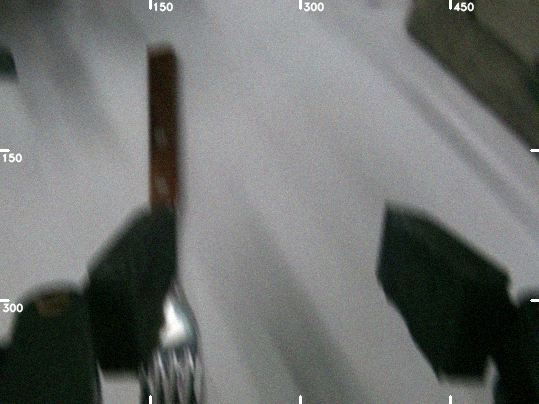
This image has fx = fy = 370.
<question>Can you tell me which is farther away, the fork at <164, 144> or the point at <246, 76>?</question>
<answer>point at <246, 76></answer>
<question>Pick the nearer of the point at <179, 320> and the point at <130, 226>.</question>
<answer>point at <130, 226></answer>
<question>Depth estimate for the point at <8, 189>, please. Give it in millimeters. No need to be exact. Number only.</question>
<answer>182</answer>
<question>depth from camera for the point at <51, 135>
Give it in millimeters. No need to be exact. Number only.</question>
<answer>195</answer>
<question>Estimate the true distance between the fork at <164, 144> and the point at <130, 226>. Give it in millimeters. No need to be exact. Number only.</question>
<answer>103</answer>
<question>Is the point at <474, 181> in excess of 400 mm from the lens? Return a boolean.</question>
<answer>False</answer>
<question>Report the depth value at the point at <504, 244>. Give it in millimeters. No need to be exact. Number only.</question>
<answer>165</answer>
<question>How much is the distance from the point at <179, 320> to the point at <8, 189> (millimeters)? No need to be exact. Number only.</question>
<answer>118</answer>
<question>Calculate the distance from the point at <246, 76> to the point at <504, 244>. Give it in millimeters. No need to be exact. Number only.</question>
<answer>151</answer>
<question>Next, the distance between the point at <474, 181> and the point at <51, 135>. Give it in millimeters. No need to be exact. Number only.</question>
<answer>219</answer>
